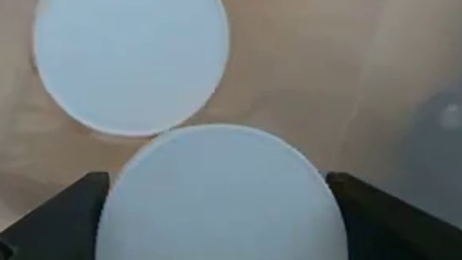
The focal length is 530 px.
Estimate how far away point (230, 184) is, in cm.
8.5
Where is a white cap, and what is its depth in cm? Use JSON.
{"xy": [222, 252], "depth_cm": 8.4}
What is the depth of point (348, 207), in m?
0.093
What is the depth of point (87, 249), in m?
0.085
